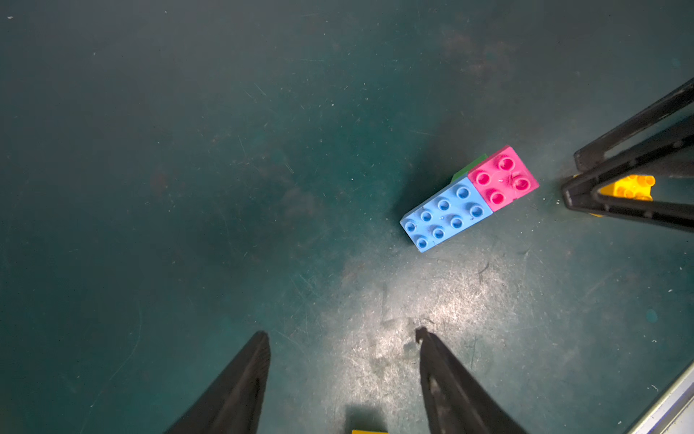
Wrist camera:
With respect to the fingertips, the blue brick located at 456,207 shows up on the right side of the frame.
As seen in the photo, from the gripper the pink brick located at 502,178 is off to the right.
